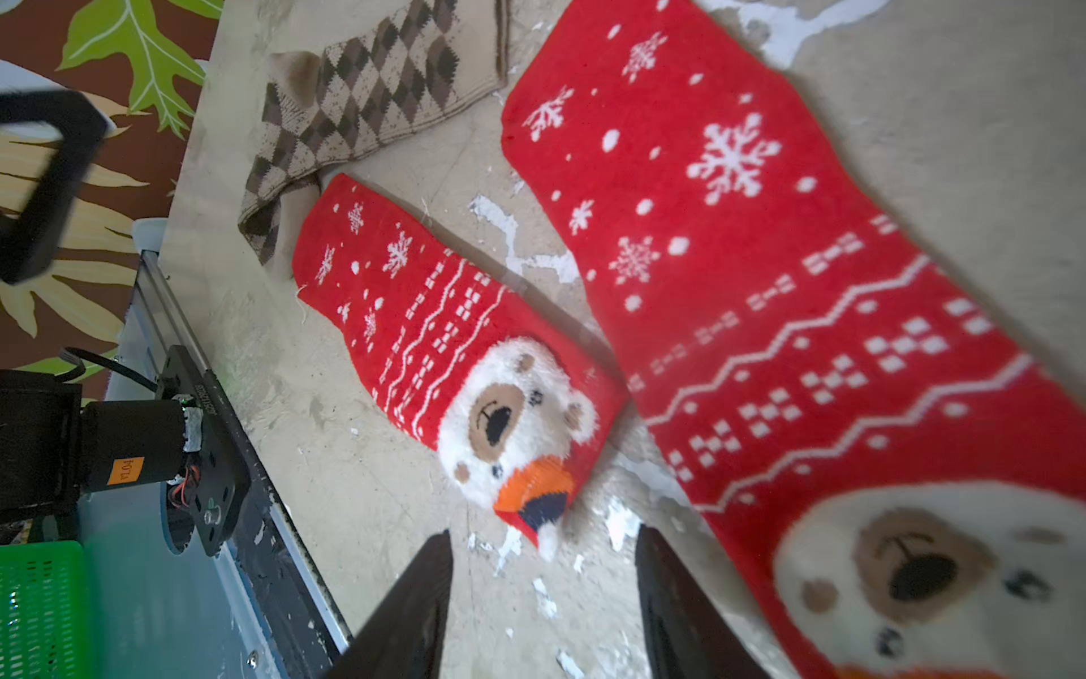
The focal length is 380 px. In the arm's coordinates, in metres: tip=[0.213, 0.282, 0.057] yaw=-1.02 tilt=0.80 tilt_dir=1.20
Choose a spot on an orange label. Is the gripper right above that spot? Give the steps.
Orange label: at (126, 468)
Going straight down, the gripper lands at: (616, 507)
Error right in the image ≈ -0.356 m
Error up in the image ≈ -0.015 m, after correcting for the viewing angle (in raw pixels, the point is above the landing spot)
Image right, in the arm's axes = (cos(yaw), sin(yaw)) = (cos(-1.02), sin(-1.02)) = (0.523, -0.852)
Image up, in the arm's axes = (-sin(yaw), cos(yaw)) = (0.852, 0.523)
Move = error right × image right + error up × image up = -0.356 × (0.523, -0.852) + (-0.015) × (0.852, 0.523) = (-0.199, 0.295) m
Goal = tip + move = (0.213, 0.282) + (-0.199, 0.295) = (0.014, 0.577) m
Length of the move = √((-0.199)² + 0.295²) = 0.356 m
Lined up (within 0.02 m)? 0.356 ≥ 0.02, so no
